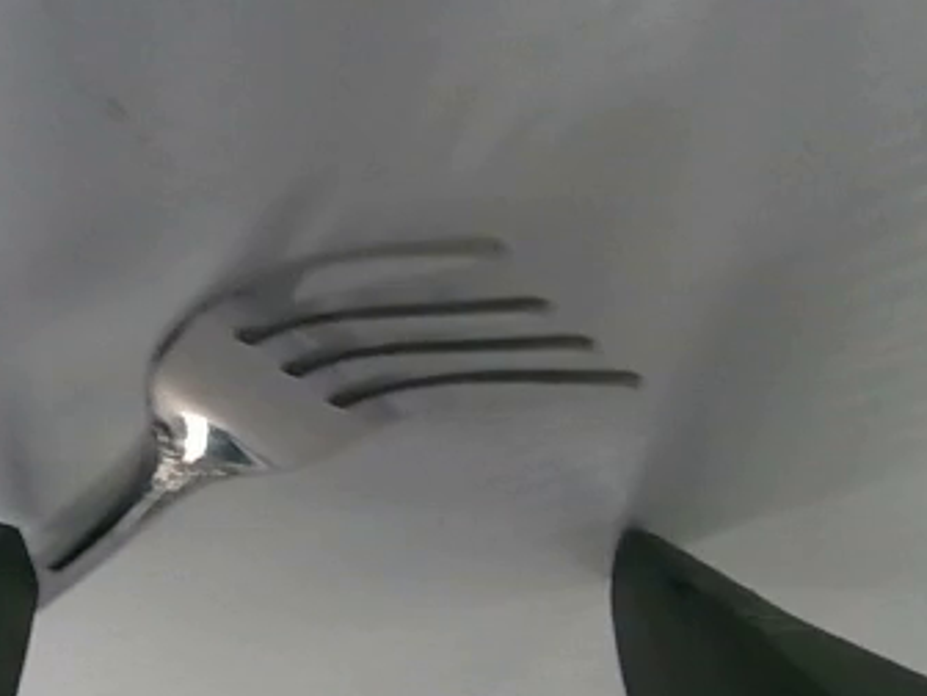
Query: How much do the fingers need to go left or right to get in line with the silver fork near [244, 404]? A rough figure will do. Reply in plain English.
Result: Compared with the fingertips, the silver fork sits off to the side by 9 millimetres to the left.
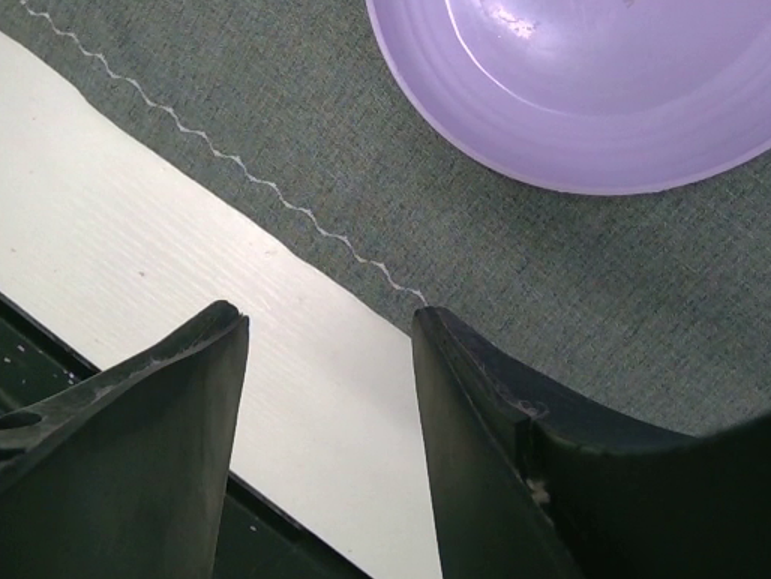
Query: How much do the fingers need to go left or right to get in line with the purple plate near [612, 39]? A rough figure will do. Reply in plain English.
Result: Compared with the fingertips, the purple plate sits off to the side by 117 millimetres to the right.
